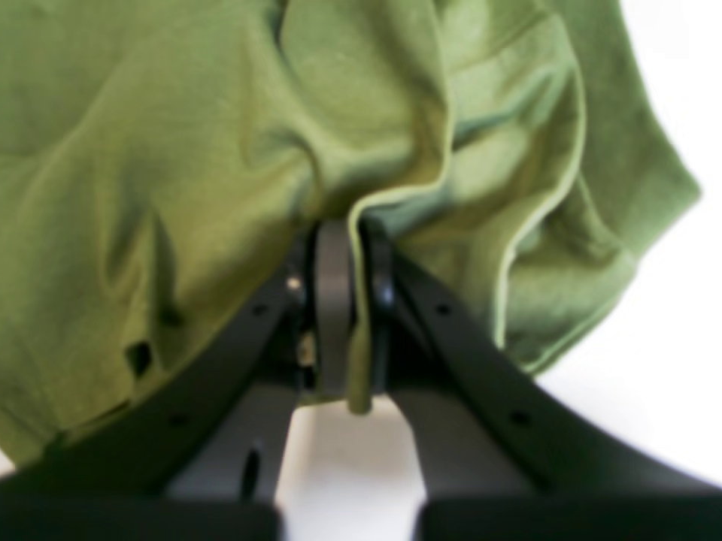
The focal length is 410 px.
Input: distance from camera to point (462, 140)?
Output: 4.6 inches
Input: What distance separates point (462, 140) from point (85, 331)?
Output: 4.8 inches
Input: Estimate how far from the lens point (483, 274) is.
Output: 4.1 inches
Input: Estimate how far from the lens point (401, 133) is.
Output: 4.6 inches
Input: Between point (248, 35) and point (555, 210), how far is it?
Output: 4.0 inches
